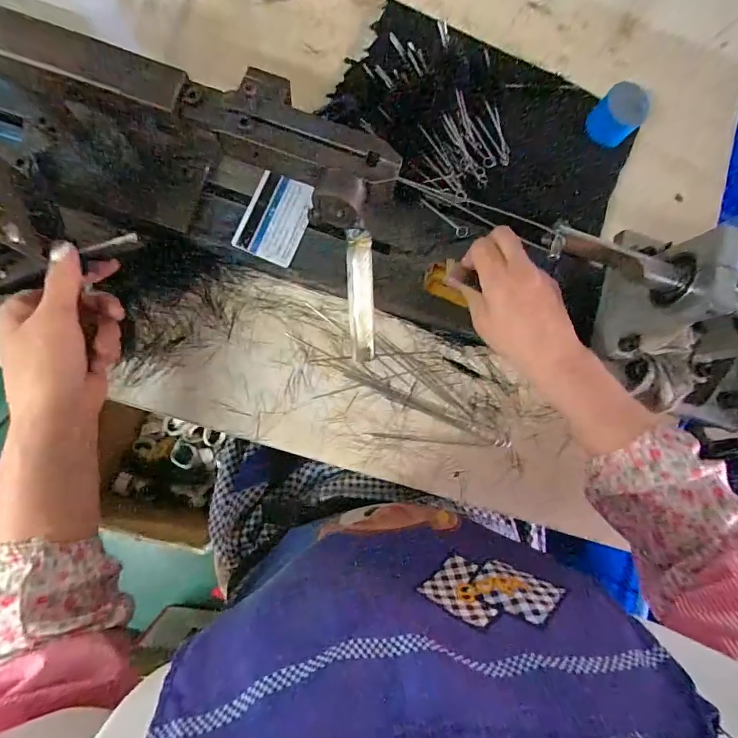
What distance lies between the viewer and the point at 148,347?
1.301ft

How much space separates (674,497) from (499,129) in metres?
0.384

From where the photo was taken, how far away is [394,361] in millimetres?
425

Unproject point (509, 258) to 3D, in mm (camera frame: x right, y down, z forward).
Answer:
(114, -90, 340)

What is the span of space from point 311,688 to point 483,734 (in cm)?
7.0

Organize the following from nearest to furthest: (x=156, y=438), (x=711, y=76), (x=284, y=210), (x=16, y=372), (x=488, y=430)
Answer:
(x=16, y=372) → (x=284, y=210) → (x=488, y=430) → (x=711, y=76) → (x=156, y=438)

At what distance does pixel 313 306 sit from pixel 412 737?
0.340 metres

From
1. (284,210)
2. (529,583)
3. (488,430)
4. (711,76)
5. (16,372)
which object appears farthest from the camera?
(711,76)

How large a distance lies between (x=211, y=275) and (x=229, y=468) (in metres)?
0.219

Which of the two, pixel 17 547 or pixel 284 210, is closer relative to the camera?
pixel 17 547

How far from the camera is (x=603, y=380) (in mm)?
329

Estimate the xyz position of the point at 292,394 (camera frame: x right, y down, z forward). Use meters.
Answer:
(-0.075, 0.025, 0.410)

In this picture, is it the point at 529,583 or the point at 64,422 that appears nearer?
the point at 529,583

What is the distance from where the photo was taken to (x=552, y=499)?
434 millimetres

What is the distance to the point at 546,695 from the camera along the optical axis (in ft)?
0.572

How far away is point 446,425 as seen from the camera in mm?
428

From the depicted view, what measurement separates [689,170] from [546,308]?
35.2 centimetres

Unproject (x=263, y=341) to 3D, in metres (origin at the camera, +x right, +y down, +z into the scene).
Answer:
(-0.104, -0.027, 0.411)

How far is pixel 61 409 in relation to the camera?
0.283 metres

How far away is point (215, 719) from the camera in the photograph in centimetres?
17.4

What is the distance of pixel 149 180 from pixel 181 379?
0.180m

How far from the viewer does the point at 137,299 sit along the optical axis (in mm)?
393
